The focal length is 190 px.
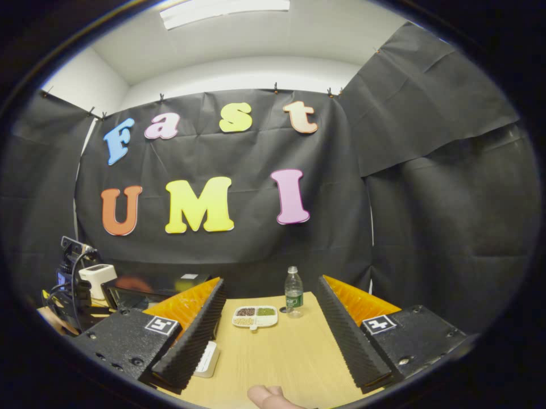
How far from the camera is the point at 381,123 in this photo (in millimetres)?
727

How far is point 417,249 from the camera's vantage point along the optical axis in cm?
57.7

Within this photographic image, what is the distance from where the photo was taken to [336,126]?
3.325 feet

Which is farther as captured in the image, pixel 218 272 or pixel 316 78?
pixel 316 78

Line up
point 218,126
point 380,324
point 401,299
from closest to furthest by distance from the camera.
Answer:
point 380,324
point 401,299
point 218,126

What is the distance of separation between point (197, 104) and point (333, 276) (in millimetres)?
1474

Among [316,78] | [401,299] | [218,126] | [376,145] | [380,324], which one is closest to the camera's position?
[380,324]

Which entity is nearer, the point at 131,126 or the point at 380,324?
the point at 380,324

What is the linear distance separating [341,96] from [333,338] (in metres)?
1.479

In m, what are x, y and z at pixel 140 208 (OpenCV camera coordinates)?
(-0.722, 0.022, 0.816)

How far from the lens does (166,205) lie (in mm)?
869

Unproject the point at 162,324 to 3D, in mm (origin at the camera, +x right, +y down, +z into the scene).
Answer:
(-55, 68, 60)

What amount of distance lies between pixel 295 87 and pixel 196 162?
3.141ft

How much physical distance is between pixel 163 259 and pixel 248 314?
0.553m

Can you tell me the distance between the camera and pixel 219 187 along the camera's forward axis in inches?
36.42

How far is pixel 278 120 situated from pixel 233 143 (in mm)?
325

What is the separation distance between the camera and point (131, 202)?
809mm

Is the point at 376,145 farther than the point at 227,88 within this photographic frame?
No

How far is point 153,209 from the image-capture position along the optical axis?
2.743 ft

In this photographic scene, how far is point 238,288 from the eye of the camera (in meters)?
0.823

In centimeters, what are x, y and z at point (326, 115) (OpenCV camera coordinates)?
(34.5, -65.3, 101.5)

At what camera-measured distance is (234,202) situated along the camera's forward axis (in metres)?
0.916

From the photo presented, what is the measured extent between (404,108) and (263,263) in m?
1.087
